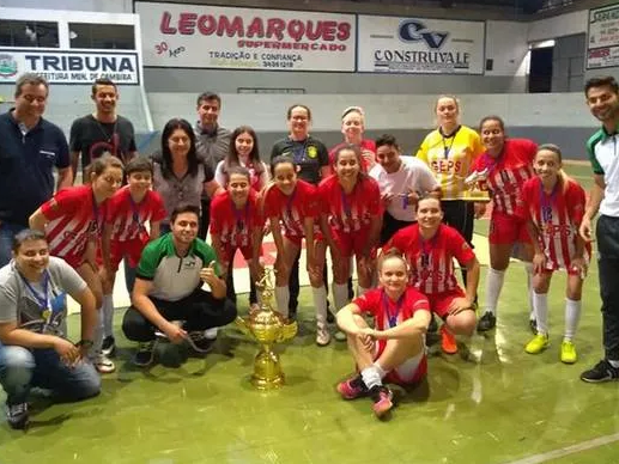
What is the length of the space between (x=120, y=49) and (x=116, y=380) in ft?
44.5

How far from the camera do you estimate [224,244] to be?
4.29 metres

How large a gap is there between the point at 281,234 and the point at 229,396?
1305 mm

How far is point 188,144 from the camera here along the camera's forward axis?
4091mm

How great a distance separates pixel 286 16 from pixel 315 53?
142 centimetres

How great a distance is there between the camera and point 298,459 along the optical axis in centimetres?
279

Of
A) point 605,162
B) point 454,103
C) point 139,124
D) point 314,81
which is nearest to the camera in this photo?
point 605,162

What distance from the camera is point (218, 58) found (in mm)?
17381

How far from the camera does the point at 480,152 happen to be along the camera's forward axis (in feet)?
14.9

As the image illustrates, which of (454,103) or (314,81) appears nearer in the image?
(454,103)

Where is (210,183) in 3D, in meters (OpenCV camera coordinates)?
(-0.74, -0.36, 4.36)

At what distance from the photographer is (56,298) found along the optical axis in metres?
3.29

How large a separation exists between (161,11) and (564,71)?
1366 cm

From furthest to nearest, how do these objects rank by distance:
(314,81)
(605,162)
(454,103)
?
(314,81)
(454,103)
(605,162)

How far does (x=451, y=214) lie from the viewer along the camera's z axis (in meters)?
4.48

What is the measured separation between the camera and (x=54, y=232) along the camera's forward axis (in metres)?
3.58

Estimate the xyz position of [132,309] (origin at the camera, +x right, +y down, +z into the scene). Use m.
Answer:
(-1.18, 0.51, 3.89)

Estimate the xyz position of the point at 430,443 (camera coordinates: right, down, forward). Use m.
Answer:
(0.61, 1.06, 2.93)

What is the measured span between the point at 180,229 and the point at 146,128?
12.2 meters

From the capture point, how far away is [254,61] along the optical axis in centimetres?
1776

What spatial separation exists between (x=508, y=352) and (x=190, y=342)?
2224 mm

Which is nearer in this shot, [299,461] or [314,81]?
[299,461]

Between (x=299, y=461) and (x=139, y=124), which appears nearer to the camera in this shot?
(x=299, y=461)
